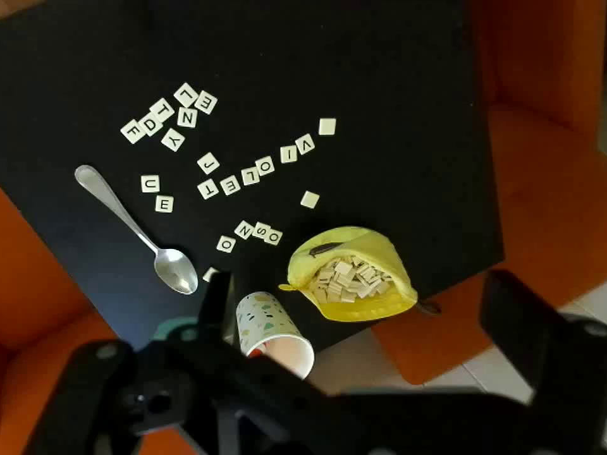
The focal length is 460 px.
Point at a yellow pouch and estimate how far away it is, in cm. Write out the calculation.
Location: (371, 310)
Edge pixels: (307, 298), (398, 255)
Size in pixels = sqrt((398 - 307)**2 + (298 - 255)**2) = 101 px
Physical size ~ 12.7 cm
Depth = focal length * physical size / size in pixels = 460 * 12.7 / 101 = 57.8 cm
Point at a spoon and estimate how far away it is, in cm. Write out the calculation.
Location: (134, 224)
Edge pixels: (75, 169), (195, 290)
Size in pixels = sqrt((195 - 75)**2 + (290 - 169)**2) = 170 px
Physical size ~ 20.2 cm
Depth = focal length * physical size / size in pixels = 460 * 20.2 / 170 = 54.7 cm
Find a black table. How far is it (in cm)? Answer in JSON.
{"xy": [409, 176], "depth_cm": 60.3}
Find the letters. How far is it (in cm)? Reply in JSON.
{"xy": [230, 185], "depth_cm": 54.5}
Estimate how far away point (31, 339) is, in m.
1.087
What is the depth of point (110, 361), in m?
0.104
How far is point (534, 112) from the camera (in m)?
1.019
